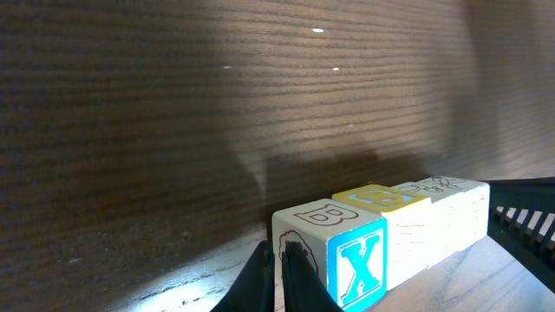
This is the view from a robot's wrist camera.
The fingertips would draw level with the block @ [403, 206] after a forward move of 1.4 centimetres.
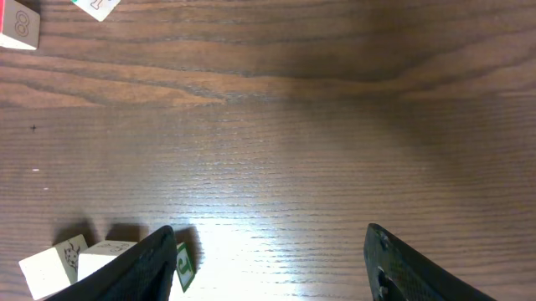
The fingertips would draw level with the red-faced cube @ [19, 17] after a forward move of 15.6 centimetres.
